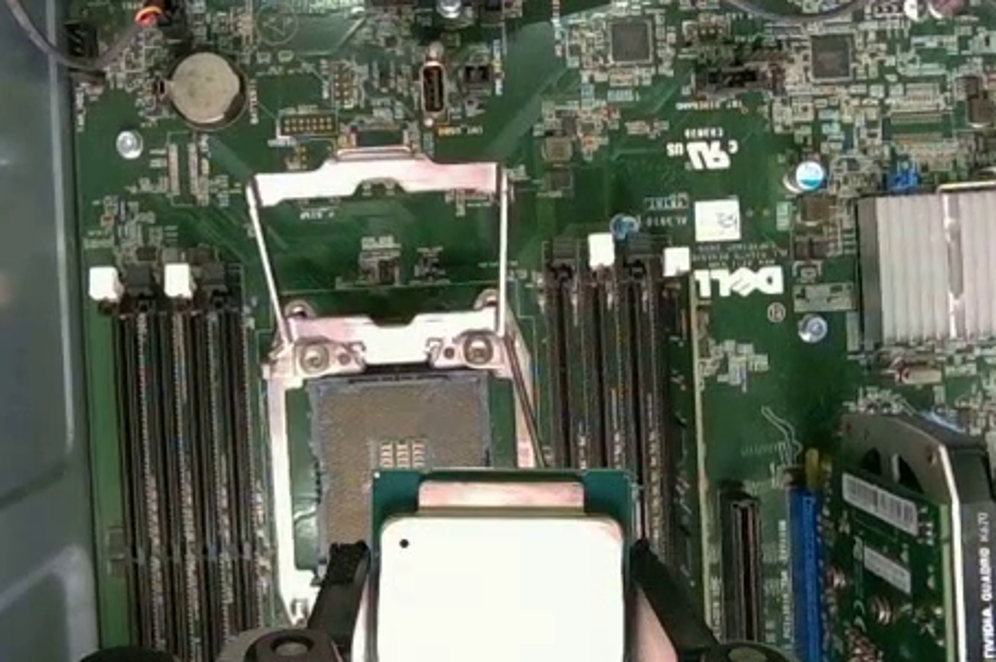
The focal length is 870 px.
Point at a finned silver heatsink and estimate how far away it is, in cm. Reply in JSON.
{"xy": [944, 266], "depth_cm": 24.1}
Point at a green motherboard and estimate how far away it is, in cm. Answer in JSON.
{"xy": [626, 86], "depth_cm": 25.2}
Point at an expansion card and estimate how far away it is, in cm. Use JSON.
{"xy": [922, 555], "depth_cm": 19.0}
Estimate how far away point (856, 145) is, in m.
0.252
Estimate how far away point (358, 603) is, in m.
0.129
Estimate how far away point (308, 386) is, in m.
0.248
